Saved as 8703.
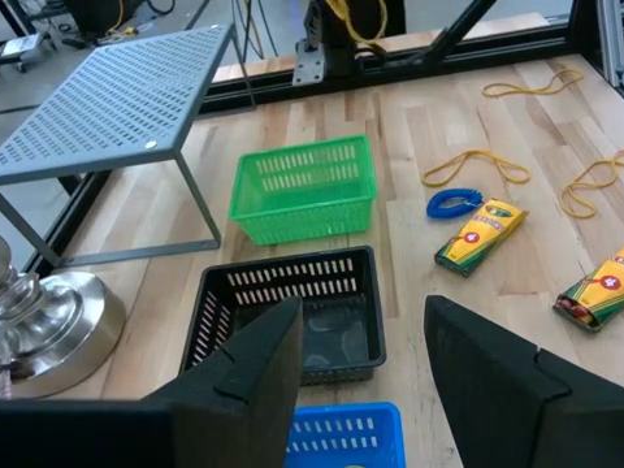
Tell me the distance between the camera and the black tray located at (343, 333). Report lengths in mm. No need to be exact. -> 370 mm
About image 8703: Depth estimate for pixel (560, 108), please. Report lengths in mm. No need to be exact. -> 538 mm
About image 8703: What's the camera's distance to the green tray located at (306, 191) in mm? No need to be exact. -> 516 mm
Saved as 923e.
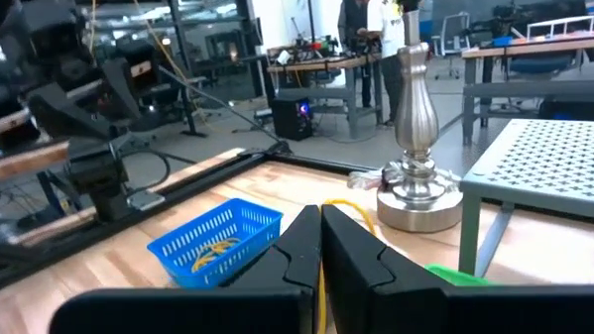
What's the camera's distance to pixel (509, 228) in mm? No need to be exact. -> 430 mm
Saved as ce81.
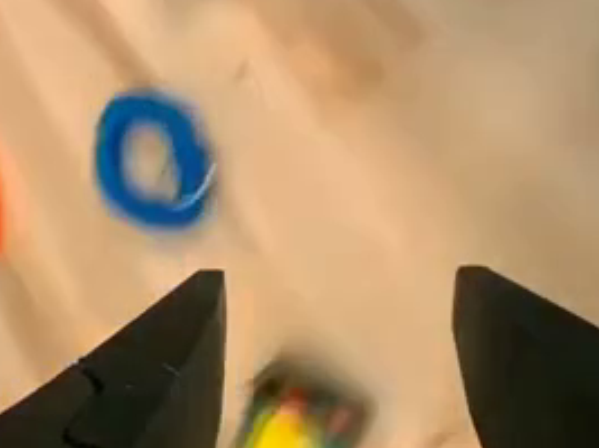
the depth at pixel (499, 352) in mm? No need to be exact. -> 88 mm
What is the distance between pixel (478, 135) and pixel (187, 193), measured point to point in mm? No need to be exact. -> 99 mm
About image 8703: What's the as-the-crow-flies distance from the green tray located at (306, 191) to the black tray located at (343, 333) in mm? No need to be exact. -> 205 mm
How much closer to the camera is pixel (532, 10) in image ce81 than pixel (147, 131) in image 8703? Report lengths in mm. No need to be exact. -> 229 mm
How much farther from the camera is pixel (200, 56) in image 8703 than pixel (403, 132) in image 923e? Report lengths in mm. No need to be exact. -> 78 mm
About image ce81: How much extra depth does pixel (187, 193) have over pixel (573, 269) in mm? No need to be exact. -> 57 mm
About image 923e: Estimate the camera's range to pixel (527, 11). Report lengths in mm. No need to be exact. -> 2524 mm
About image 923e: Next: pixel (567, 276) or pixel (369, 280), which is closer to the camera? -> pixel (369, 280)
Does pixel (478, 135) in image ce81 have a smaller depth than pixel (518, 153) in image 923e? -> yes
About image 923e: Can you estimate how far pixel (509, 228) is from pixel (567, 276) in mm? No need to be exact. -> 95 mm
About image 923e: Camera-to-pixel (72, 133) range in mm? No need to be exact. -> 335 mm
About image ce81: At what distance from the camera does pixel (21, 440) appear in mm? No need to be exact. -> 61 mm
